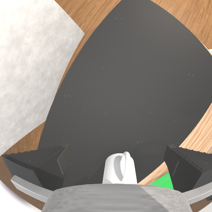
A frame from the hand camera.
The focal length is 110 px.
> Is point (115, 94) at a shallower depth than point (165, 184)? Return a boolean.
True
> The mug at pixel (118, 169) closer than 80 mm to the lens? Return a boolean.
False
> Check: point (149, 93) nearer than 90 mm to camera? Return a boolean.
False
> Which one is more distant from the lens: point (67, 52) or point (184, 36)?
Point (67, 52).
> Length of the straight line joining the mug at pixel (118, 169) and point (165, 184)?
219 mm.
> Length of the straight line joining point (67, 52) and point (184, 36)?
753 mm.
